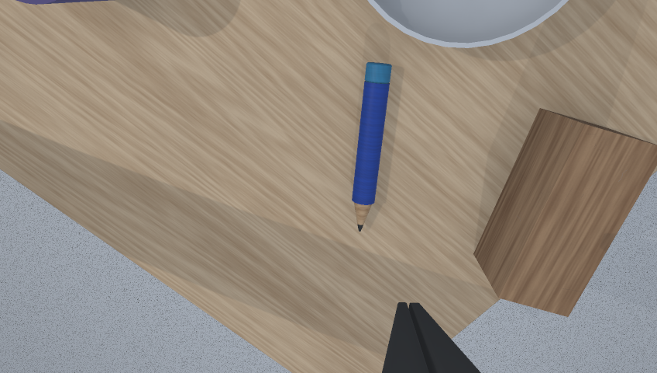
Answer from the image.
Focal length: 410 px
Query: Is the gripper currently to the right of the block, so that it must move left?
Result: No
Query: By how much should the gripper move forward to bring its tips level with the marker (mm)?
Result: Close to 202 millimetres.
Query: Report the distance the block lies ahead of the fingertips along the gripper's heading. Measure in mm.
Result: I'd say 147 millimetres.
